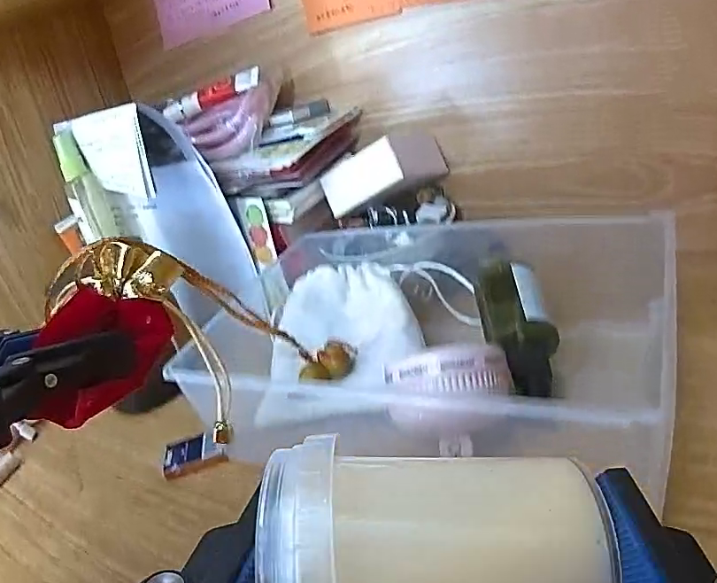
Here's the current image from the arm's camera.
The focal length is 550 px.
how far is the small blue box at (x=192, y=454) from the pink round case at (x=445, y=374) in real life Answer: The direct distance between the pink round case at (x=445, y=374) and the small blue box at (x=192, y=454) works out to 185 mm.
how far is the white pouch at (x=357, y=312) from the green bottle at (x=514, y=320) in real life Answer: The direct distance between the green bottle at (x=514, y=320) and the white pouch at (x=357, y=312) works out to 108 mm.
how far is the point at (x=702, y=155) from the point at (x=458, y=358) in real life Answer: The direct distance between the point at (x=458, y=358) and the point at (x=702, y=155) works out to 253 mm.
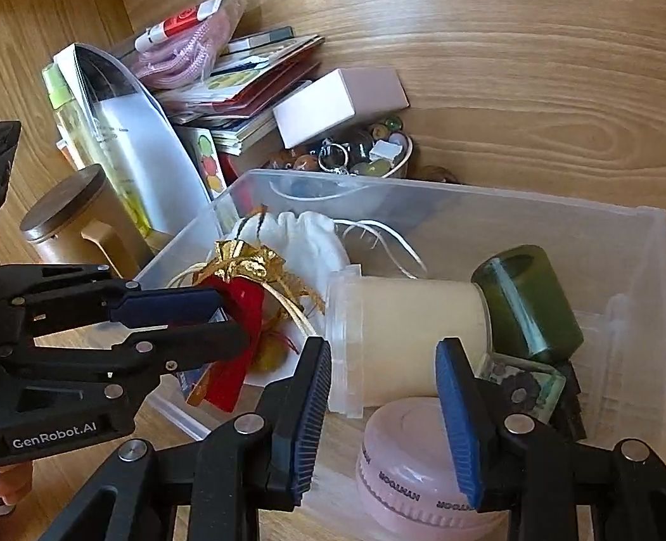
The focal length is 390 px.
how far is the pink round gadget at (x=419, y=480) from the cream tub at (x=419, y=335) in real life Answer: The direct distance between the cream tub at (x=419, y=335) and the pink round gadget at (x=419, y=480) works out to 58 mm.
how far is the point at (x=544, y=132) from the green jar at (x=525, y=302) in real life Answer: The direct distance between the green jar at (x=525, y=302) and the point at (x=544, y=132) works out to 152 mm.
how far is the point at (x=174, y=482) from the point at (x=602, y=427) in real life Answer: The direct distance between the point at (x=602, y=427) and the point at (x=174, y=482) works out to 177 mm.
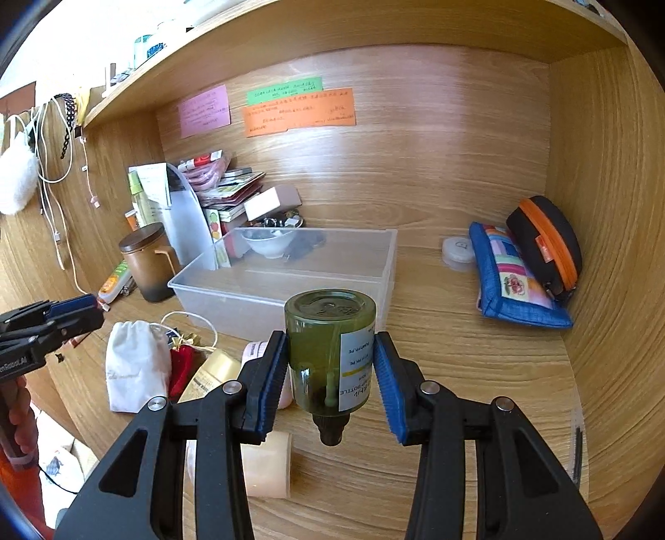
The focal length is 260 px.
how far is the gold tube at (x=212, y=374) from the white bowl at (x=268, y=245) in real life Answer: The direct distance between the white bowl at (x=268, y=245) and the gold tube at (x=212, y=374) works out to 238 mm.
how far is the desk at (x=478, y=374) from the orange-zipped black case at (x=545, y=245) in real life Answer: The direct distance between the orange-zipped black case at (x=545, y=245) and the desk at (x=478, y=374) works out to 161 mm.
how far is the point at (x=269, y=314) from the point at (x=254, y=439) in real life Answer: The direct distance between the point at (x=254, y=439) and the point at (x=269, y=314) works out to 185 mm.
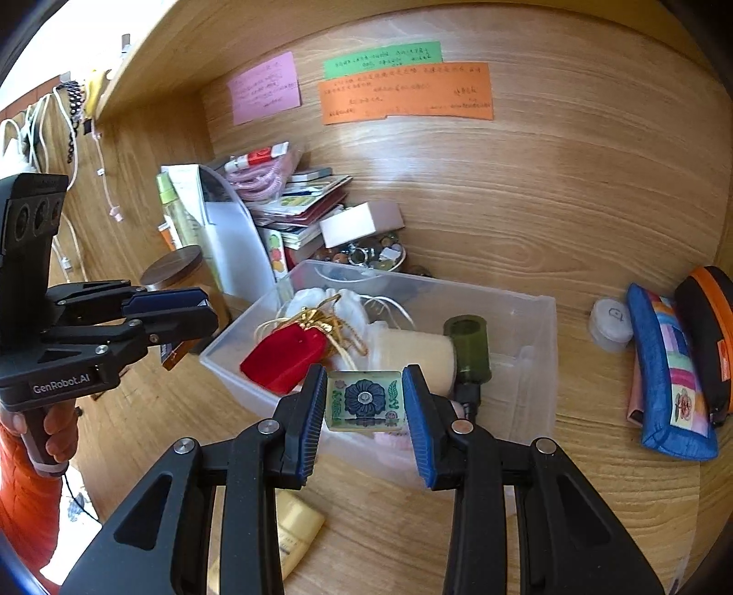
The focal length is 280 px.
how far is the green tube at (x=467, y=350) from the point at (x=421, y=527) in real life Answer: The direct distance between the point at (x=421, y=527) and the green tube at (x=467, y=350) works out to 139 mm.
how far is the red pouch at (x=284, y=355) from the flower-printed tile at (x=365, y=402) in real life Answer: The direct distance between the flower-printed tile at (x=365, y=402) and the red pouch at (x=284, y=355) works out to 135 mm.
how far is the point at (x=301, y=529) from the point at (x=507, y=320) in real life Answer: The direct distance between the point at (x=507, y=320) and the point at (x=301, y=529) works out to 232 mm.
